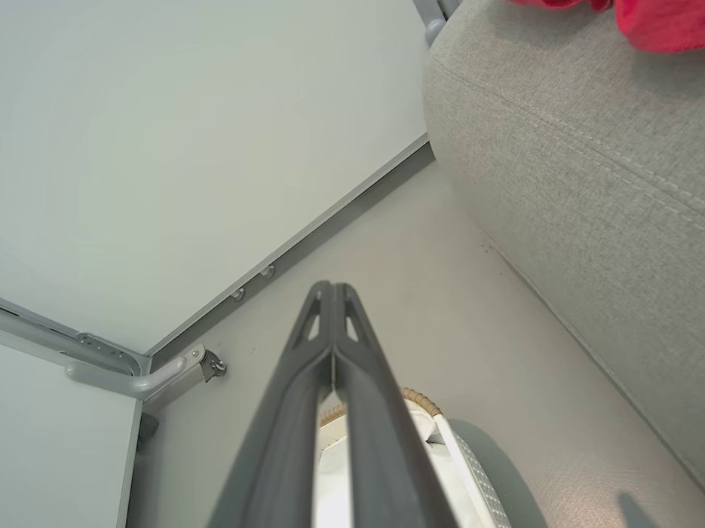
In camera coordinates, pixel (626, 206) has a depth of 18.5 cm.
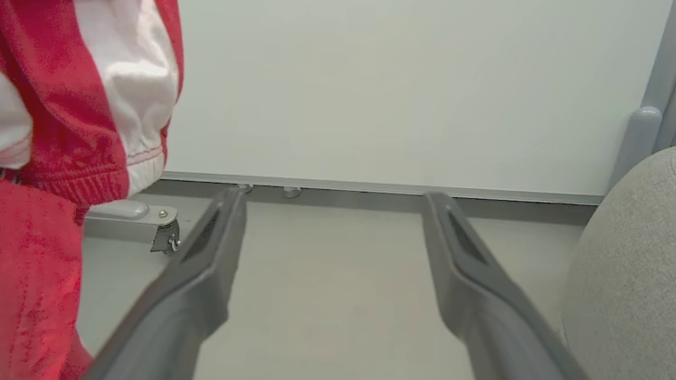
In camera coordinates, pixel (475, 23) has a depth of 56.9 cm.
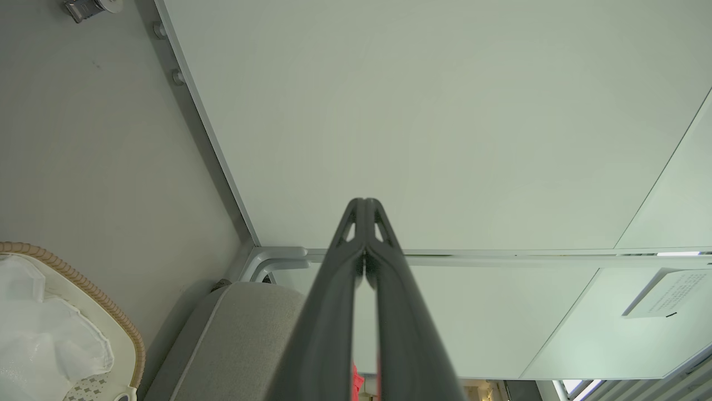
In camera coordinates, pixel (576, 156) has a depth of 59.0 cm.
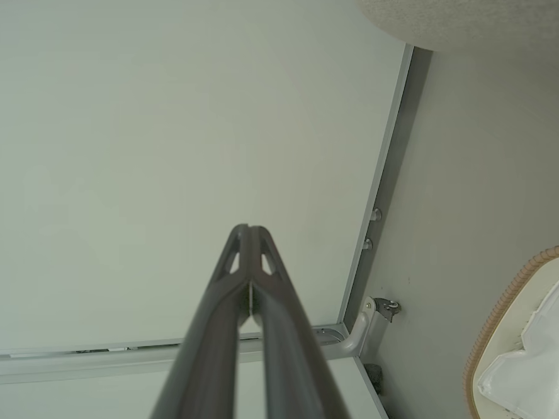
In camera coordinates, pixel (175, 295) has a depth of 80.1 cm.
